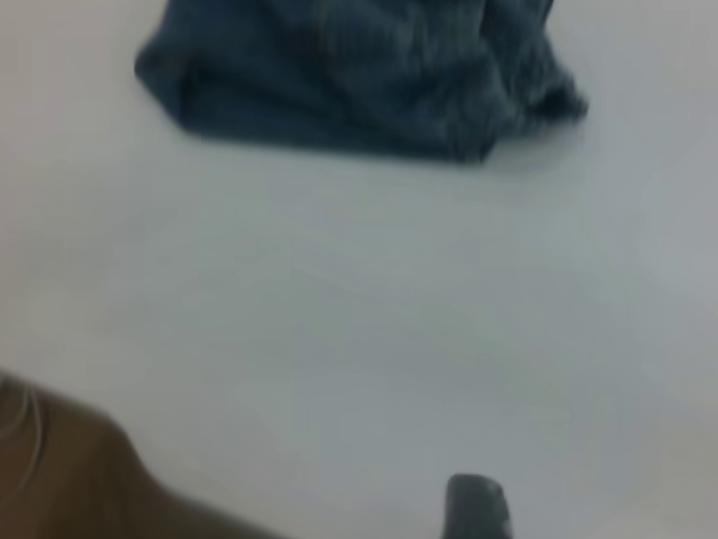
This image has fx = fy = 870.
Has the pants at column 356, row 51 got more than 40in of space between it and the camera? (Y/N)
N

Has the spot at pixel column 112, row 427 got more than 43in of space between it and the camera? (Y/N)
N

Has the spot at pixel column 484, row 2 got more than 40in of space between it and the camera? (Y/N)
N

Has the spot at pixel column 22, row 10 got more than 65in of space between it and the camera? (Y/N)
N

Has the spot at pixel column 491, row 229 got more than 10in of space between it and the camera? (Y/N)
Y

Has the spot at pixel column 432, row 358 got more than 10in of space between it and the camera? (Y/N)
Y

